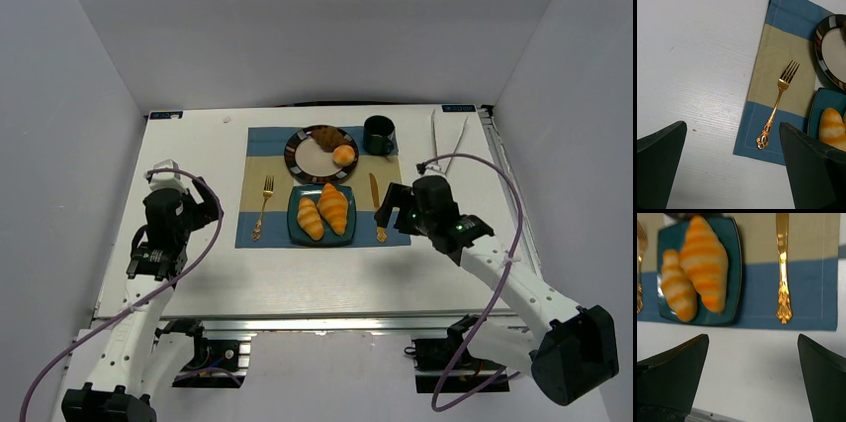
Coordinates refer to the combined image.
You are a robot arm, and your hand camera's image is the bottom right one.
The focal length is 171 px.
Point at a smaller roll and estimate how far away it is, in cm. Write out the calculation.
Position in the image: (677, 293)
Edges: (663, 257), (691, 319)
Size in pixels = sqrt((691 - 663)^2 + (319 - 257)^2) = 68 px
Physical size: about 12.0 cm
Depth = focal length * physical size / size in pixels = 171 * 12.0 / 68 = 30.2 cm
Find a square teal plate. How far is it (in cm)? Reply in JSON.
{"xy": [734, 252], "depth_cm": 27.1}
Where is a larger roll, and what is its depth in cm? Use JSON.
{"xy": [704, 263], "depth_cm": 25.4}
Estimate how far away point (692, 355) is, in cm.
11.7
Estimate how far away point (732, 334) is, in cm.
30.9
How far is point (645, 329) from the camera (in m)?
0.39
